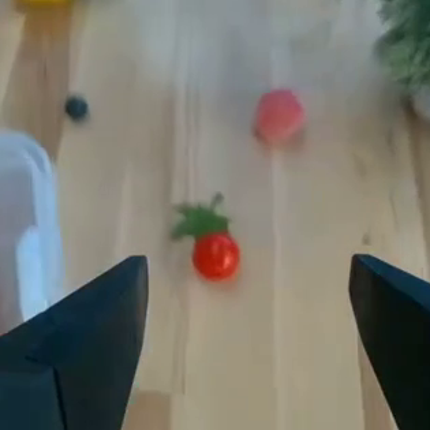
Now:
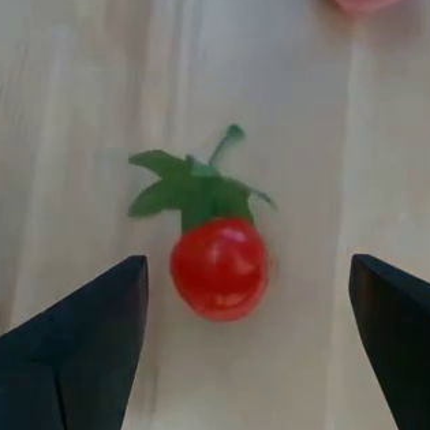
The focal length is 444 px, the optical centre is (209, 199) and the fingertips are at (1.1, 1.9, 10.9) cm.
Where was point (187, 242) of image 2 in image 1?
[200, 245]
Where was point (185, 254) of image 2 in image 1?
[199, 250]
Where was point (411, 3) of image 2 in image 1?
[300, 134]
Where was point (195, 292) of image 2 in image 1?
[205, 269]
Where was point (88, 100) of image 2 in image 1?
[144, 190]
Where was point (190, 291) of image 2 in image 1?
[202, 268]
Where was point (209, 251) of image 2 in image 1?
[212, 246]
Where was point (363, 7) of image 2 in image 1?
[275, 137]
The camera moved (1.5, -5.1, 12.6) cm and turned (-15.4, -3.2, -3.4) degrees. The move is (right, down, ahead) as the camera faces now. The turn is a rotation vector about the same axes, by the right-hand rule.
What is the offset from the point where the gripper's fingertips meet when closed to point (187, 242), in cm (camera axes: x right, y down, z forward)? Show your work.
In image 1: (200, 245)
Lens distortion: small
Corrected for the turn = (200, 245) rotated by (15.4, 3.2, 3.4) degrees = (226, 125)
Shift in y = 125 - 242 = -117 px
Pixels from centre = 125 - 199 = -74 px
Depth = (focal length * move down - pixels from centre * move ahead) / shift = (444 * (-5.1) - (-74) * 12.6) / (-117) = (-2264.4 - (-932.4)) / (-117) = -1332 / (-117) = 11.4 cm
Right of the camera = (x - centre x) * depth / focal length = (187 - 209) * 11.4 / 444 = -0.6 cm
Down from the camera = (y - centre y) * depth / focal length = (242 - 199) * 11.4 / 444 = 1.1 cm
Offset = (right, down, depth) - fingertips = (-0.6, 1.1, 11.4) - (1.1, 1.9, 10.9) = (-1.7, -0.8, 0.5) cm
Is that point where the fingertips would close? maybe
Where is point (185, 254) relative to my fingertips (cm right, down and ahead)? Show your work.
In image 1: (199, 250)
Lens distortion: small
Corrected for the turn = (199, 250) rotated by (15.4, 3.2, 3.4) degrees = (225, 130)
Shift in y = 130 - 254 = -124 px
Pixels from centre = 130 - 199 = -69 px
Depth = (focal length * move down - pixels from centre * move ahead) / shift = (444 * (-5.1) - (-69) * 12.6) / (-124) = (-2264.4 - (-869.4)) / (-124) = -1395 / (-124) = 11.2 cm
Right of the camera = (x - centre x) * depth / focal length = (185 - 209) * 11.2 / 444 = -0.6 cm
Down from the camera = (y - centre y) * depth / focal length = (254 - 199) * 11.2 / 444 = 1.4 cm
Offset = (right, down, depth) - fingertips = (-0.6, 1.4, 11.2) - (1.1, 1.9, 10.9) = (-1.7, -0.5, 0.3) cm
Is that point where the fingertips would close? yes
